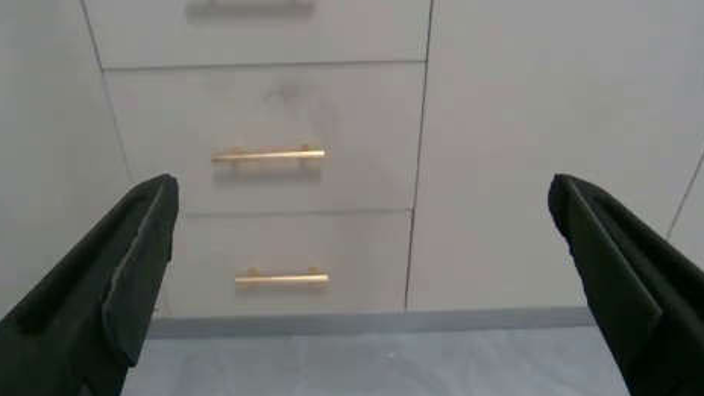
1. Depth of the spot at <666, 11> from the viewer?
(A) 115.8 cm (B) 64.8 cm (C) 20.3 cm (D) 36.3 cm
(B) 64.8 cm
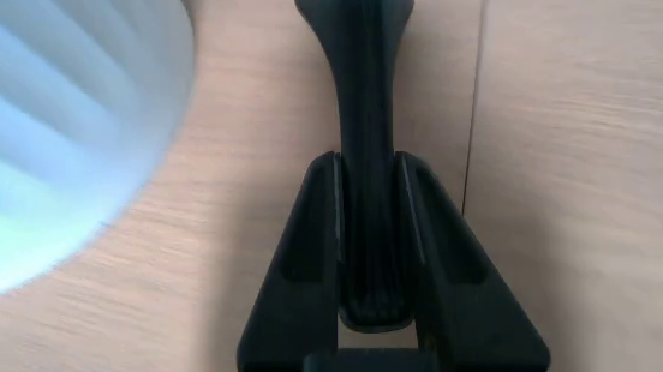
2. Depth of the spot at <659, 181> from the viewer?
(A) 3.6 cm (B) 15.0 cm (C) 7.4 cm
(B) 15.0 cm
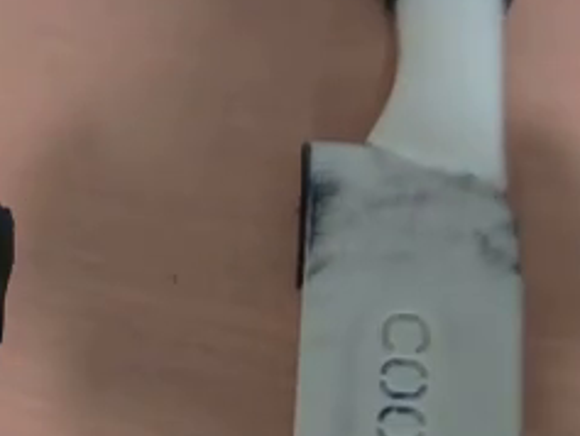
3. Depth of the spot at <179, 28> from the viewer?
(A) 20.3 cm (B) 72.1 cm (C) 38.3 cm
(A) 20.3 cm
